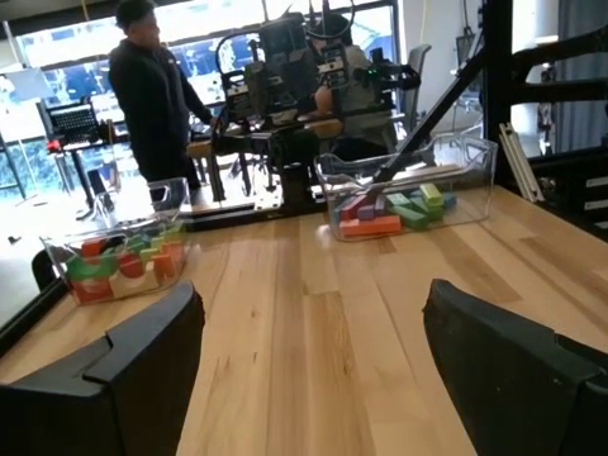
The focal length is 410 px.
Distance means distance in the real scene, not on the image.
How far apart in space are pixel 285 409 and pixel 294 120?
1.698 feet

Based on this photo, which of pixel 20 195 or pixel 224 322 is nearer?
pixel 224 322

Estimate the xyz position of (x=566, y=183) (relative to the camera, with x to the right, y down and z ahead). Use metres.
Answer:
(0.465, -0.080, 0.758)

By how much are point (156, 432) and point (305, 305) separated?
0.402 m

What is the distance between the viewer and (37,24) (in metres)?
3.592

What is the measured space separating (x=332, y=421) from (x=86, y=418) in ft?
0.955

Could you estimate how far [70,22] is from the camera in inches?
142.21

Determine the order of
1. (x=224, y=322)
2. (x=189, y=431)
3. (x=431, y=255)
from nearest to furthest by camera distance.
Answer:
(x=189, y=431) < (x=224, y=322) < (x=431, y=255)

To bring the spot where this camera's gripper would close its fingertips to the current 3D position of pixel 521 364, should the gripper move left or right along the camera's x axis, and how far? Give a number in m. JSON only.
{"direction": "right", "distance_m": 0.034}

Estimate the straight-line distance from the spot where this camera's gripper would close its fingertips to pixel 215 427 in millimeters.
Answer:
260

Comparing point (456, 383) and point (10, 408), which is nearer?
point (10, 408)

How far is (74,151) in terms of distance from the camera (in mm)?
3538

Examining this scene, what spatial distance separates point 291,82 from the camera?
576 millimetres

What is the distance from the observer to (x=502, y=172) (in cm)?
73.6

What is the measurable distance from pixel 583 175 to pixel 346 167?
0.423m

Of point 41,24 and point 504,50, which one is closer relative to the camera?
point 504,50

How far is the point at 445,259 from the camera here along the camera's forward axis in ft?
1.715

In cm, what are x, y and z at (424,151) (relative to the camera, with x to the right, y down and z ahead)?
(20.6, -13.2, 72.2)

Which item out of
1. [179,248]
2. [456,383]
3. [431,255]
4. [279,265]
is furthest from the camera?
[179,248]

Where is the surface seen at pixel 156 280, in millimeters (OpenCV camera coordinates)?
(-209, 74, 564)

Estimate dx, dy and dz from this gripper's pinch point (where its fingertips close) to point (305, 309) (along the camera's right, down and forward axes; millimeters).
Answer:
(-1, 72, 352)

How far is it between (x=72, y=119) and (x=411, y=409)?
13.073 ft

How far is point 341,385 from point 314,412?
0.035 meters

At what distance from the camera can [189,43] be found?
135.86 inches

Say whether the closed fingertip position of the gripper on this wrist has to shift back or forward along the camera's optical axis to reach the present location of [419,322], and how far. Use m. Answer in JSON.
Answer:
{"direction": "forward", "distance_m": 0.300}

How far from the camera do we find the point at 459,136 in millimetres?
703

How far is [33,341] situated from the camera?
1.566ft
